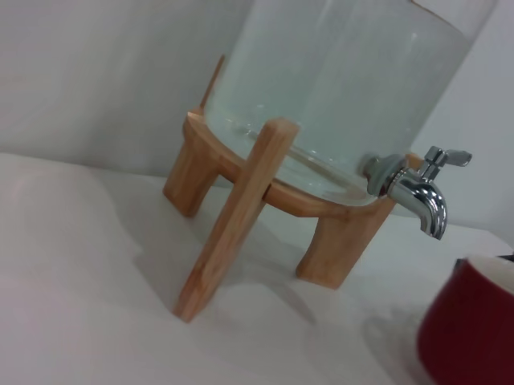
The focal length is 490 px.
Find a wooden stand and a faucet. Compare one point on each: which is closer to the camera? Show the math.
Wooden stand: pixel (345, 230), depth ≈ 37.9 cm
Faucet: pixel (411, 188), depth ≈ 30.2 cm
Comparison: 30.2 < 37.9
Closer: faucet
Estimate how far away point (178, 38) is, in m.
0.41
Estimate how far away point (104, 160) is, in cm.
43.4
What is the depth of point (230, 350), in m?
0.29
